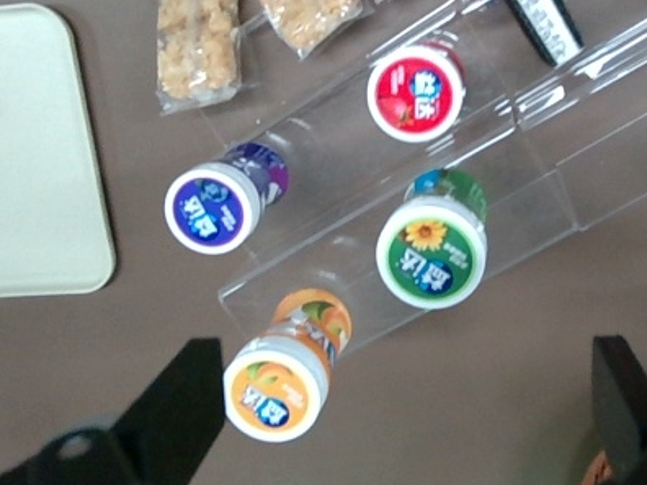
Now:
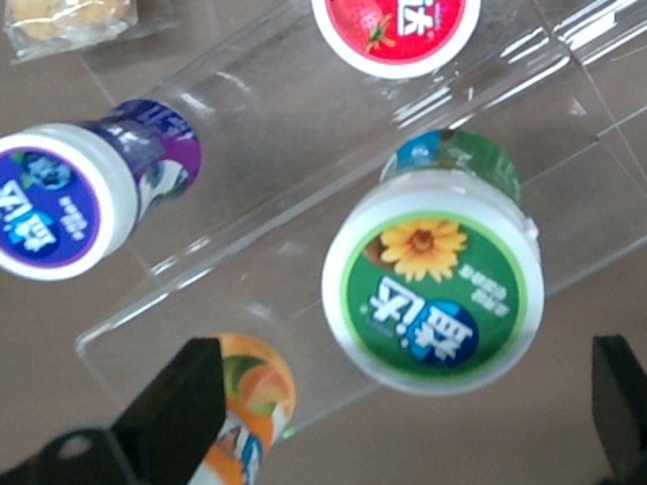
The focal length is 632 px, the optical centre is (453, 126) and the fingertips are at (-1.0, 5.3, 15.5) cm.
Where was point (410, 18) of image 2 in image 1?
[422, 109]
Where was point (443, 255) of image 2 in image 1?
[435, 238]
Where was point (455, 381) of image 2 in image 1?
[440, 300]
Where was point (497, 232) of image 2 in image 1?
[461, 227]
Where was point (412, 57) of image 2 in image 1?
[423, 130]
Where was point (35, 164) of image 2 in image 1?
[208, 186]
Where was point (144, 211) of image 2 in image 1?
[262, 213]
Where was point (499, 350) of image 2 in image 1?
[462, 285]
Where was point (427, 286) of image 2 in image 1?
[427, 253]
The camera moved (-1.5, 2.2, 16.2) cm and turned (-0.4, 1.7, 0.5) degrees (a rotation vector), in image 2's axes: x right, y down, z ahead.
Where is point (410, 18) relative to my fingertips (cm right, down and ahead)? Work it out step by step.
Match in image 1: (422, 109)
Lens distortion: small
With the camera's turn undone = (422, 109) rotated by (0.4, -1.7, -0.5) degrees = (403, 105)
Disparity in y = 105 - 18 = 87 px
Pixels from centre = 105 - 126 = -21 px
Depth = (focal length · move down - pixels from centre · move ahead) / disparity = (632 · 2.2 - (-21) · 16.2) / 87 = (1390.4 - (-340.2)) / 87 = 1730.6 / 87 = 19.9 cm
Right of the camera = (x - centre x) · depth / focal length = (410 - 453) · 19.9 / 632 = -1.4 cm
Down from the camera = (y - centre y) · depth / focal length = (18 - 126) · 19.9 / 632 = -3.4 cm
From the fingertips = (right, down, depth) - fingertips = (-1.4, -3.4, 19.9) - (-1.0, 5.3, 15.5) = (-0.4, -8.7, 4.4) cm
Would closing now pinch that exact spot? no
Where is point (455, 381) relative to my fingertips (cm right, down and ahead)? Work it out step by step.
Match in image 1: (440, 300)
Lens distortion: small
With the camera's turn undone = (440, 300) rotated by (0.4, -1.7, -0.5) degrees = (423, 296)
Disparity in y = 296 - 381 = -85 px
Pixels from centre = 296 - 126 = 170 px
Depth = (focal length · move down - pixels from centre · move ahead) / disparity = (632 · 2.2 - 170 · 16.2) / (-85) = (1390.4 - 2754) / (-85) = -1363.6 / (-85) = 16.0 cm
Right of the camera = (x - centre x) · depth / focal length = (455 - 453) · 16.0 / 632 = 0.1 cm
Down from the camera = (y - centre y) · depth / focal length = (381 - 126) · 16.0 / 632 = 6.5 cm
From the fingertips = (right, down, depth) - fingertips = (0.1, 6.5, 16.0) - (-1.0, 5.3, 15.5) = (1.1, 1.2, 0.5) cm
Would closing now pinch that exact spot? maybe
